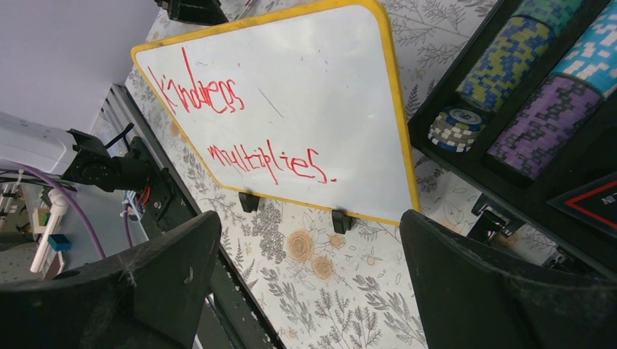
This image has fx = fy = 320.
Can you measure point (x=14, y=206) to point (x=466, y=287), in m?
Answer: 1.636 m
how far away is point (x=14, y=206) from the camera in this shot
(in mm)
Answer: 1205 mm
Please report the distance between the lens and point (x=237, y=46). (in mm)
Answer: 256 mm
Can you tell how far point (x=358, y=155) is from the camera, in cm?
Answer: 27.3 cm
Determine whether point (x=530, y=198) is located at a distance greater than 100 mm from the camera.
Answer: yes
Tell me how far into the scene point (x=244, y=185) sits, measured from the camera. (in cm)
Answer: 42.4 cm
